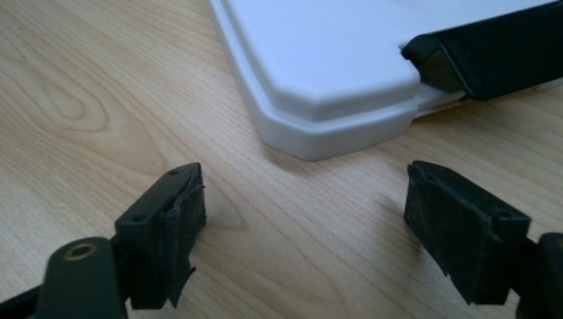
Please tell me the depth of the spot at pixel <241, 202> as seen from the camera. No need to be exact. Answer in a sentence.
The depth is 11 centimeters.
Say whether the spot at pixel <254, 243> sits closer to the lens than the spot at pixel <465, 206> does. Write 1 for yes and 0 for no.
0
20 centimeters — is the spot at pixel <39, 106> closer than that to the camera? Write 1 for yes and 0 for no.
1
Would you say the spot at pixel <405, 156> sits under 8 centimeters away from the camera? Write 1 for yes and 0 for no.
0
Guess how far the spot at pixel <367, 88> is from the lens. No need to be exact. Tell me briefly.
Around 10 centimeters.
